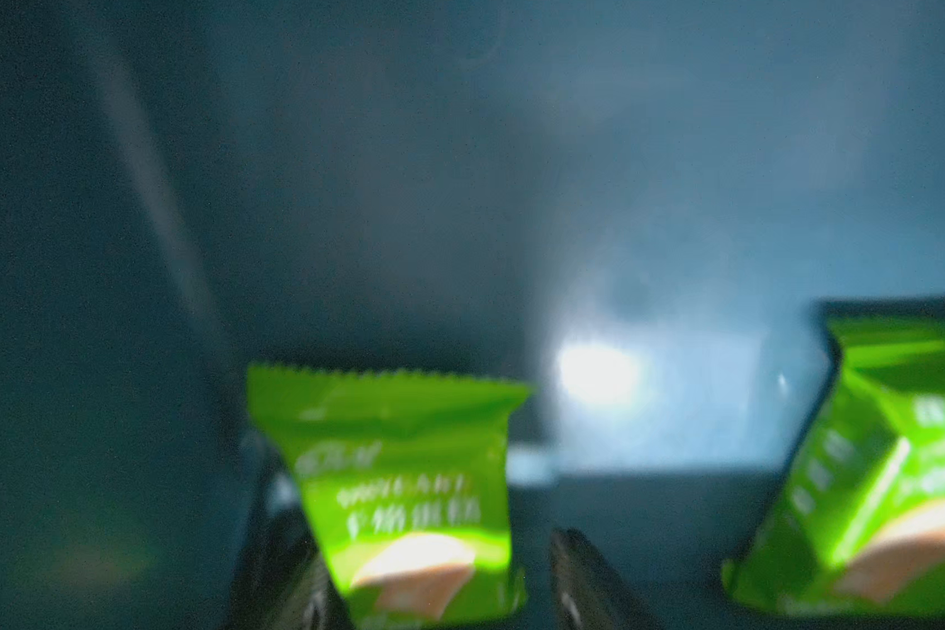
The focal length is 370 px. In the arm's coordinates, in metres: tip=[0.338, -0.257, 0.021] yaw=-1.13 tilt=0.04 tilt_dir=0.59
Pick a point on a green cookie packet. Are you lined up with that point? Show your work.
Green cookie packet: pixel (402, 494)
Going straight down, the gripper lands at: (422, 529)
Gap right in the image ≈ -0.004 m
Gap up in the image ≈ 0.019 m
Image right, in the arm's axes = (cos(yaw), sin(yaw)) = (cos(-1.13), sin(-1.13)) = (0.427, -0.904)
Image up, in the arm's axes = (-sin(yaw), cos(yaw)) = (0.904, 0.427)
Move = gap right · image right + gap up · image up = -0.004 · (0.427, -0.904) + 0.019 · (0.904, 0.427) = (0.015, 0.012) m
New position = tip + move = (0.338, -0.257) + (0.015, 0.012) = (0.353, -0.245) m
Length of the move = √(0.015² + 0.012²) = 0.019 m
Lined up (within 0.02 m)? 0.019 < 0.02, so yes
